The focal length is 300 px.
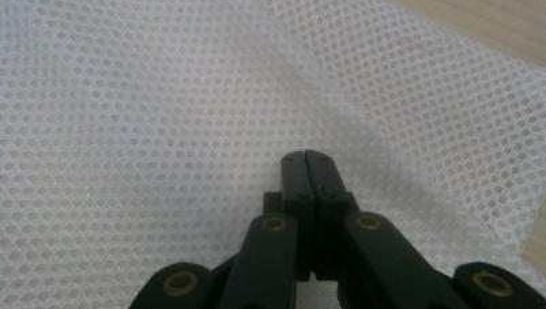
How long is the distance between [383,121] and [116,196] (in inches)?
4.62

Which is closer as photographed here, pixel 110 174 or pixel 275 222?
pixel 275 222

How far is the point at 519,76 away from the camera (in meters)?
0.149

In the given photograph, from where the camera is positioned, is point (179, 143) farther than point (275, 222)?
Yes

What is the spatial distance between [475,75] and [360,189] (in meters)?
0.090

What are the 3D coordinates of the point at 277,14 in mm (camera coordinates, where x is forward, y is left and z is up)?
(147, -2, 70)

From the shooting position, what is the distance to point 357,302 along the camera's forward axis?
0.065m

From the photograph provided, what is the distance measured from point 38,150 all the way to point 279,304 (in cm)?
10.1

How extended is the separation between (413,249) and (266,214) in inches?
1.39

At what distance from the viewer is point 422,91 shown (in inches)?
5.55

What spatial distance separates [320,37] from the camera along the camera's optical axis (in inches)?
5.73

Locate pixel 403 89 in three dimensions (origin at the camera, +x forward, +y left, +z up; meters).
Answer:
(0.142, -0.063, 0.032)

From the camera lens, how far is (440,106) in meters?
0.140

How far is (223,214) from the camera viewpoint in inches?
4.44

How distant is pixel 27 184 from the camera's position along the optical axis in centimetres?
9.8

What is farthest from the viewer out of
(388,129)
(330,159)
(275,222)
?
(388,129)

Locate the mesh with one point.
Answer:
(146, 108)

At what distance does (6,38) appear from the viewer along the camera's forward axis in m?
0.112
